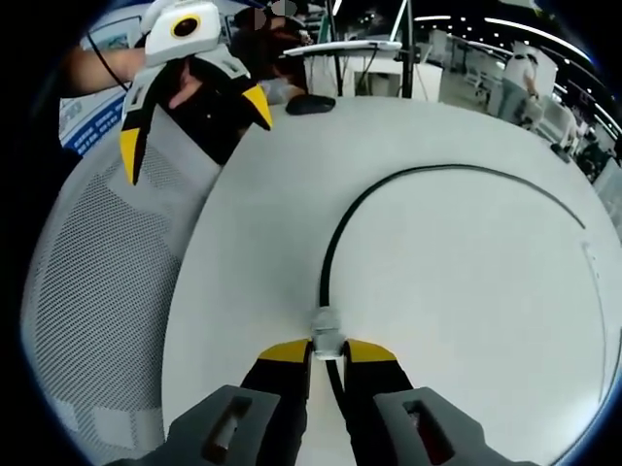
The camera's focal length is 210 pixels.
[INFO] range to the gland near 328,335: 10.9 cm
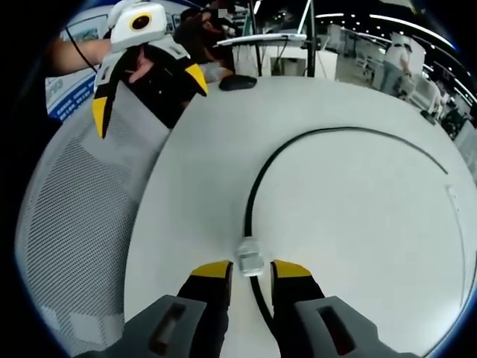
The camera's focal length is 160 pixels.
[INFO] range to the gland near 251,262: 11.1 cm
